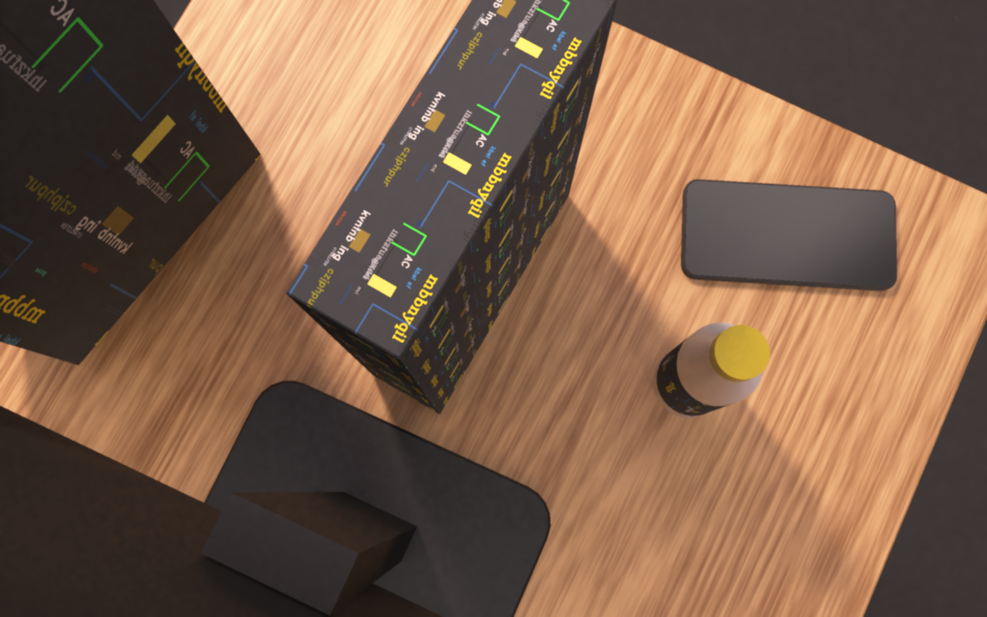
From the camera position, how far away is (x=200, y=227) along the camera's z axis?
2.196 feet

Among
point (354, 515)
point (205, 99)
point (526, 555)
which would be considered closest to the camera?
point (354, 515)

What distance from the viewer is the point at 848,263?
0.655 m

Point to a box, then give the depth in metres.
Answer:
(459, 193), 0.385 metres

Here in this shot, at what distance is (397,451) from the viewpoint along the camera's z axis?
0.628 m

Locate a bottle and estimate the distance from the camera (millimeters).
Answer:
(711, 369), 522 millimeters

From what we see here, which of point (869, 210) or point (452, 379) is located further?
point (869, 210)

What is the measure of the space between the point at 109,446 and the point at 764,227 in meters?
0.483

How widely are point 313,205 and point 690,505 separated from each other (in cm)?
34.0

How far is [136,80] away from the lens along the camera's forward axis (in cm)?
49.6

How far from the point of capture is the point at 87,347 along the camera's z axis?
2.111ft

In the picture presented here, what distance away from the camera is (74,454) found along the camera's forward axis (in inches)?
17.85

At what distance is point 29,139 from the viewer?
0.454 metres

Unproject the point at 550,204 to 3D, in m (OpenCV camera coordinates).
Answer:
(0.037, -0.066, 0.593)

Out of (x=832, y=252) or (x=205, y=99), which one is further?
(x=832, y=252)

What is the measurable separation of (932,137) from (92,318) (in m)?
1.376

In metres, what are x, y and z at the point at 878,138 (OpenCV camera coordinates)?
(0.635, -0.280, 1.530)

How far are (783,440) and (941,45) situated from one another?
3.941 ft

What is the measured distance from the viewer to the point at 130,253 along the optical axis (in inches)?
24.01
